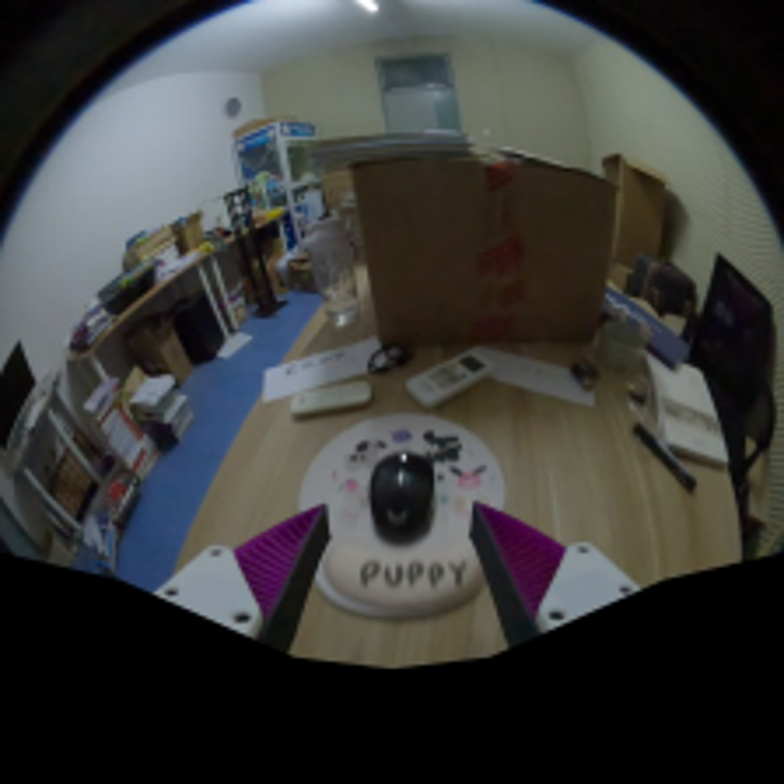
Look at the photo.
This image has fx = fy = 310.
<question>If a list named the black mouse as the compact one and the large cardboard box seen at (x=456, y=250) as the bulky one, would the list contain an error?</question>
<answer>No</answer>
<question>If an opening were sized for the black mouse but the large cardboard box seen at (x=456, y=250) needed to pass through, would it be too wide or too narrow?</question>
<answer>Too narrow</answer>
